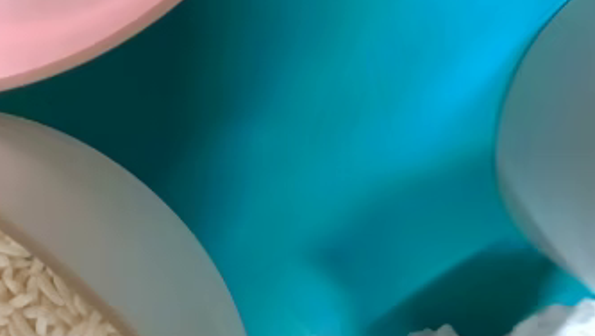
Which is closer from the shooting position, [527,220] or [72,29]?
[72,29]

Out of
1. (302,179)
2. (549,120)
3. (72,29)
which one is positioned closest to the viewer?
(72,29)

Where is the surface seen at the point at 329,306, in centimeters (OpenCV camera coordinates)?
(0.8, 3.7, 15.3)

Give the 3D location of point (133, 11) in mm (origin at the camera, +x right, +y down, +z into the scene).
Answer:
(-26, -24, 92)

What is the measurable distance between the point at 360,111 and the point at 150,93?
4.8 centimetres

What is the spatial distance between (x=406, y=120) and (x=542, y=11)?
0.036 meters

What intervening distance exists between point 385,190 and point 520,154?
31 mm

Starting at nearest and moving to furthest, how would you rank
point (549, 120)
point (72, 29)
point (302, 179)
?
point (72, 29)
point (549, 120)
point (302, 179)

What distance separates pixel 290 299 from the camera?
0.497ft

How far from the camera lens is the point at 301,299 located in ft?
0.497

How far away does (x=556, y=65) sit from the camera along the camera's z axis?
124 millimetres

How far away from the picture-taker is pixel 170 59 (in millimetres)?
132

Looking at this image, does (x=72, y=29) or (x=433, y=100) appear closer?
(x=72, y=29)

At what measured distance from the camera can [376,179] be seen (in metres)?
0.142

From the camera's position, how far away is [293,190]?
0.142 m

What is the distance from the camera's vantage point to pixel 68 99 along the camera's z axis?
13.3 centimetres

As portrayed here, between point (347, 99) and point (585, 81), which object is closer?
point (585, 81)

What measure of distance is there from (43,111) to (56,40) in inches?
1.60

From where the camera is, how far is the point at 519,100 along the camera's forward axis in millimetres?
132

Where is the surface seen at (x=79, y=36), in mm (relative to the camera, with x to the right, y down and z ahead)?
(-36, -22, 96)

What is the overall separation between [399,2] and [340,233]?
5.5 centimetres

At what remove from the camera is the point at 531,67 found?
0.430ft

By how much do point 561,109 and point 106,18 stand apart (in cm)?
8.6
